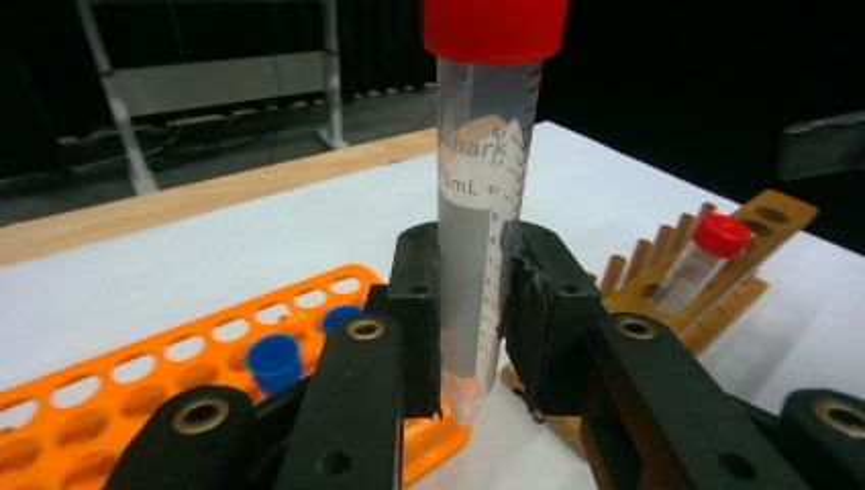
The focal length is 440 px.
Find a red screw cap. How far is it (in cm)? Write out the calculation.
Location: (478, 31)
Opposite edges: (425, 32), (562, 32)
Size in pixels = 562 - 425 = 137 px
True size ≈ 1.8 cm
Depth = focal length · true size / size in pixels = 440 · 1.8 / 137 = 5.8 cm
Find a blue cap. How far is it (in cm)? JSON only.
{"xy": [274, 352], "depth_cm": 19.8}
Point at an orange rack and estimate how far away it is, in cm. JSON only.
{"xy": [80, 411], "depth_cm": 18.8}
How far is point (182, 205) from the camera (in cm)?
43.6
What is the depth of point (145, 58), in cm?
162.6
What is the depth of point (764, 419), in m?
0.06
